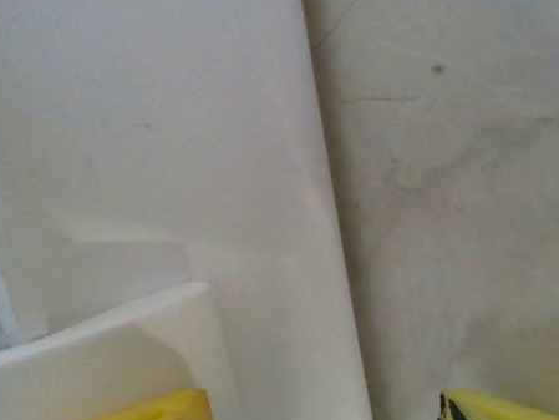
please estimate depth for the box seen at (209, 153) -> I'd say 4.0 in.
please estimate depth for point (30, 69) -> I'd say 3.5 in.
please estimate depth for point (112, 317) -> I'd say 3.6 in.
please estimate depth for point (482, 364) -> I'd say 3.5 in.
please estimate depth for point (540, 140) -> I'd say 2.6 in.
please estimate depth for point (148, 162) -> I'd say 3.8 in.
